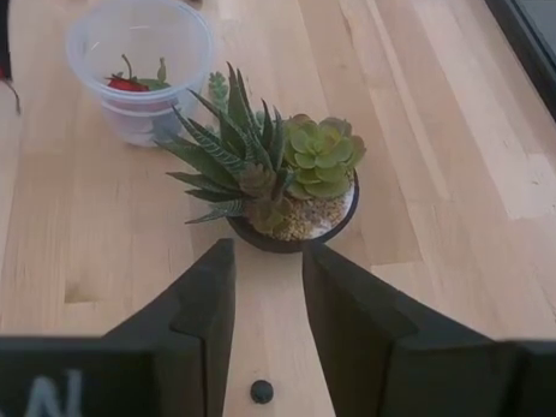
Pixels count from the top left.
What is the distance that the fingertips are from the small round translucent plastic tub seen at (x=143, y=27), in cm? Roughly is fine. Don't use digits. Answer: Twenty-nine centimetres.
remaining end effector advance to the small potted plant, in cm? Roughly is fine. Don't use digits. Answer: Thirteen centimetres.
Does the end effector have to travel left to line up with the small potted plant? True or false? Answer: False.
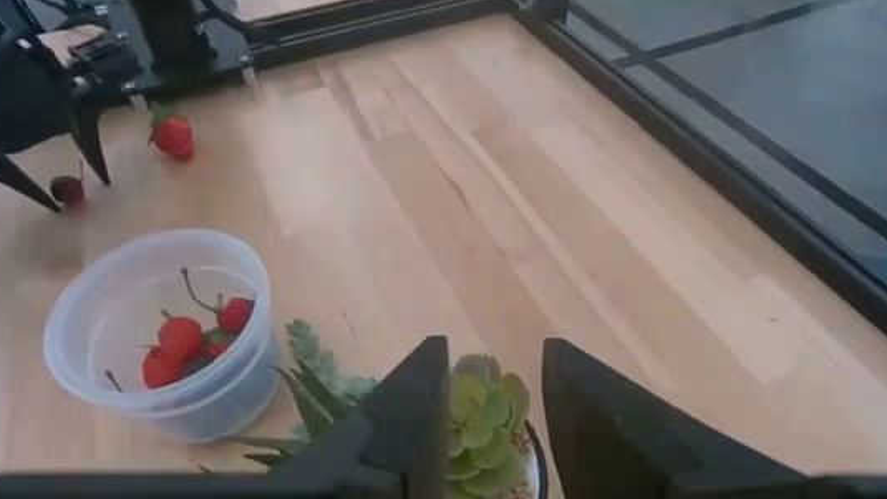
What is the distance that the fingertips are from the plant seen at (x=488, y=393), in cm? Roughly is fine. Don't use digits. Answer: Fourteen centimetres.
